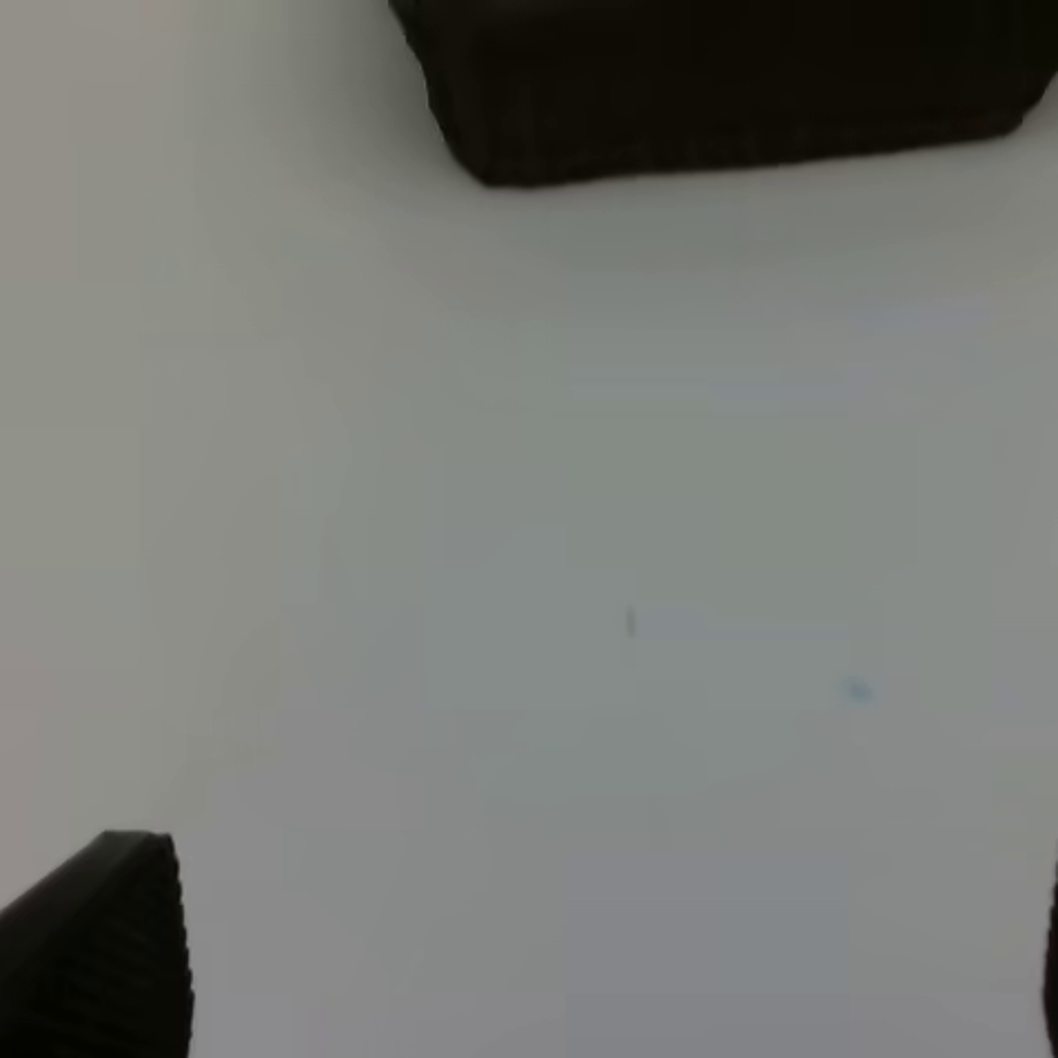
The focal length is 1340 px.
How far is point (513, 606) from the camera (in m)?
0.425
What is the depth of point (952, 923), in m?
0.371
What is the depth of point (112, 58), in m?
0.561
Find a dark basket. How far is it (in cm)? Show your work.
Position in the image: (548, 89)
Opposite edges: (429, 93), (1041, 93)
Size in the image = 1041 - 429 = 612 px
Real size ≈ 23.4 cm
Distance from the camera = focal length × real size / size in the image = 1340 × 23.4 / 612 = 51.2 cm
